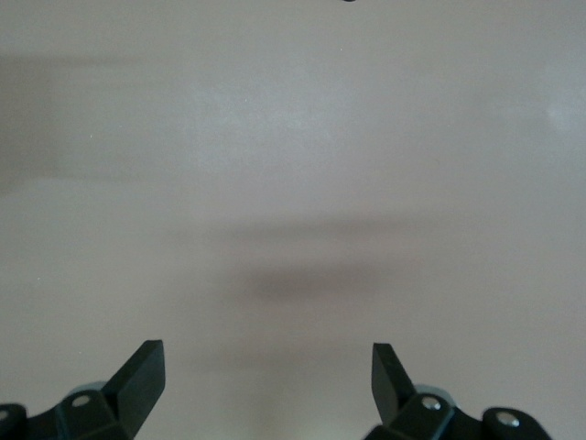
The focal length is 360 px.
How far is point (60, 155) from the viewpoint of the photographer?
53.7cm

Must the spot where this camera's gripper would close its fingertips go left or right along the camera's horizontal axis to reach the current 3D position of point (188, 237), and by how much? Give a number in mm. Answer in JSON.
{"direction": "left", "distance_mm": 159}

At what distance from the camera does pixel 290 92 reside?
20.90 inches

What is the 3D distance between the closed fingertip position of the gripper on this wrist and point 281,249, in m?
0.40

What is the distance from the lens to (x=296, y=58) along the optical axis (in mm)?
524

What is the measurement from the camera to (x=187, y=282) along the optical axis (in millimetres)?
570

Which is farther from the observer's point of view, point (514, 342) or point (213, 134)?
point (514, 342)

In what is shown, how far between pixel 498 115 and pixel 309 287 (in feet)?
1.31

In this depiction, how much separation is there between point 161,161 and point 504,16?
1.828 ft

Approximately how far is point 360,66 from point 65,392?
0.72m

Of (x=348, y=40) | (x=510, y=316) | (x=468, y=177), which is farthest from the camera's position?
(x=510, y=316)

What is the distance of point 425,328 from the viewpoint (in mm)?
591

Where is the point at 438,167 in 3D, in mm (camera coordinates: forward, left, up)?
(552, -223, 84)

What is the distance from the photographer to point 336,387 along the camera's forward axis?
603 millimetres

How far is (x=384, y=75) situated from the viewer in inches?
20.86

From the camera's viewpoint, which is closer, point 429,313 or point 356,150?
point 356,150

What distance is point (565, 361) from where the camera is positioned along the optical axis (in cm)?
60.5

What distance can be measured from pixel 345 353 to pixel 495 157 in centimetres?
39.8

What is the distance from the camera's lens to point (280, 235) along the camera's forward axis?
562 millimetres

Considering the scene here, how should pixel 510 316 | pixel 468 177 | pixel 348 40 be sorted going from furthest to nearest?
pixel 510 316 > pixel 468 177 > pixel 348 40

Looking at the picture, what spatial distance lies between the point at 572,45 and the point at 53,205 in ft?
2.72

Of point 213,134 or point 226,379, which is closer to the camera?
point 213,134

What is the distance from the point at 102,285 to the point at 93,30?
386 millimetres

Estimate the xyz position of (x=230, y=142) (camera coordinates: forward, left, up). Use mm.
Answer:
(540, 99, 120)

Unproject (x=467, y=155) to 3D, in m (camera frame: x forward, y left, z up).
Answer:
(0.550, -0.268, 0.103)

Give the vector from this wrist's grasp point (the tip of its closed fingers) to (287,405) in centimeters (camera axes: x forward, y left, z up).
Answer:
(44.2, 0.2, -25.7)

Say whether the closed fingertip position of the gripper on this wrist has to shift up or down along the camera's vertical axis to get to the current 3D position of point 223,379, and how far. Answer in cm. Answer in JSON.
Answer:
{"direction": "down", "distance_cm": 20.6}
